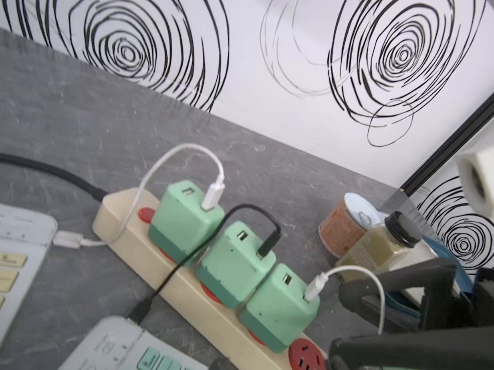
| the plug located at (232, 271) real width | 5.2 centimetres |
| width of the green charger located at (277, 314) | 4.1 centimetres |
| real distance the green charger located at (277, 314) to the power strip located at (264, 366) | 4.4 centimetres |
